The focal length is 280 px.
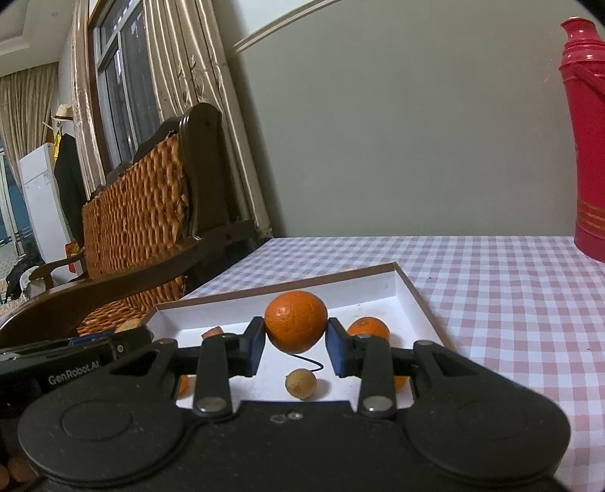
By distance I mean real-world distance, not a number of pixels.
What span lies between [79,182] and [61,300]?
187.4cm

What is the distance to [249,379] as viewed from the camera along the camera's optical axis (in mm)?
252

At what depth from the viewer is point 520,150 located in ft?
1.149

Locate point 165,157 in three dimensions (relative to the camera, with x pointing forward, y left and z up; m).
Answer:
(0.670, 0.351, 0.265)

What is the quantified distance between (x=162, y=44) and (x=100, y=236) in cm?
105.9

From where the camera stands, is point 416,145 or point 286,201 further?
point 286,201

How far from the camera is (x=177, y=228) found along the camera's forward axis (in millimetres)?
647

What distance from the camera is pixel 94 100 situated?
55.06 inches

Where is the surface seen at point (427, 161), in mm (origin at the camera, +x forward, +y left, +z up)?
(472, -249, 178)

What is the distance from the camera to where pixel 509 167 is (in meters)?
0.377

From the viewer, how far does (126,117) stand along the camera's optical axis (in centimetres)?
156.7

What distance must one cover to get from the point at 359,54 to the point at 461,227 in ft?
1.314

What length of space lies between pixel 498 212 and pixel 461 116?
18.7 centimetres

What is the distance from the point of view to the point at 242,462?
0.131 feet

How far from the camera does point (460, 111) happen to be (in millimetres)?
393

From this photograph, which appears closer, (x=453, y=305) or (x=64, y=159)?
(x=453, y=305)

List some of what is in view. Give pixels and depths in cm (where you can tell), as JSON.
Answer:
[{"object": "small tan fruit", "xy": [301, 383], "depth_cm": 20.7}, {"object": "checked tablecloth", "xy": [511, 288], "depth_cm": 26.9}, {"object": "red thermos", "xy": [584, 140]}, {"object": "orange", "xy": [296, 321], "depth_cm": 13.4}]

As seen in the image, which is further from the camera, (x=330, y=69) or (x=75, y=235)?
(x=75, y=235)
